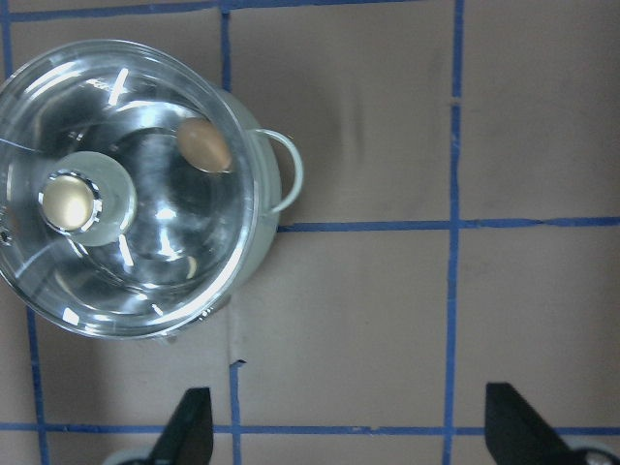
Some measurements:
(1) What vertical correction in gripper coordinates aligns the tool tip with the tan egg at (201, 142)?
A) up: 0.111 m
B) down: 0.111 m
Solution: A)
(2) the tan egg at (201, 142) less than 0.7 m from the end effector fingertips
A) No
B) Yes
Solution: B)
